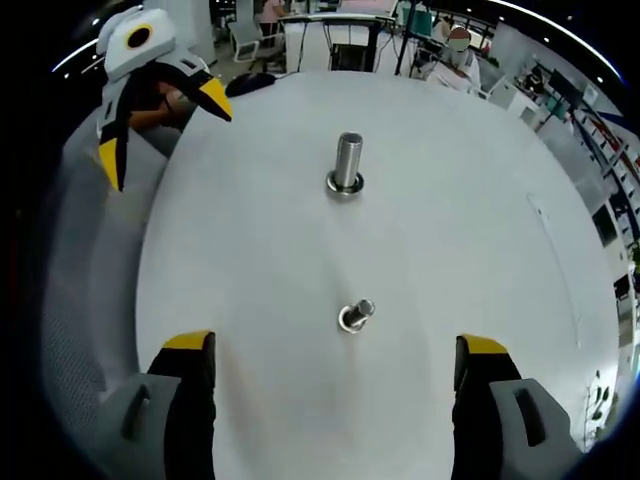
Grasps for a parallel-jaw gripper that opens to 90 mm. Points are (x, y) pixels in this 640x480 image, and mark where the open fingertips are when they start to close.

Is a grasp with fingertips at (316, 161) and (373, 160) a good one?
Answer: Yes

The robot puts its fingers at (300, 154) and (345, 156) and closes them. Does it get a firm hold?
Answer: No

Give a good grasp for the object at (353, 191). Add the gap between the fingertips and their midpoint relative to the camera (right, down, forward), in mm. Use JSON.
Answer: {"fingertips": [[323, 166], [369, 169]], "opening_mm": 40, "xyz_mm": [16, -67, 175]}

